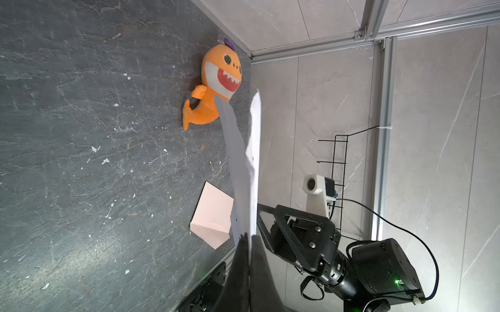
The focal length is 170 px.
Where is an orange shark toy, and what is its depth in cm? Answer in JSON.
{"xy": [221, 66], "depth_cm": 42.6}
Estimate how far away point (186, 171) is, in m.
0.45
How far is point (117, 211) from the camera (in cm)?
30.9
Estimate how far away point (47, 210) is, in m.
0.23
